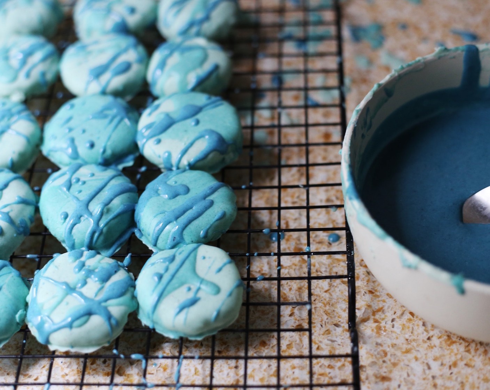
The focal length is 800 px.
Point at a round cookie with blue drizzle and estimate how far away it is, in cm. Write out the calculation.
Location: (80, 301)
Edges: (30, 328), (132, 274)
Apparent span = √((132 − 30)² + (328 − 274)²) = 115 px
Physical span ≈ 4.7 cm
Distance from the camera = focal length × physical span / apparent span = 800 × 4.7 / 115 = 32.7 cm
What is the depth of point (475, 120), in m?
0.361
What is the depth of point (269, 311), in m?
0.344
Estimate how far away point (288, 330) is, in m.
0.330
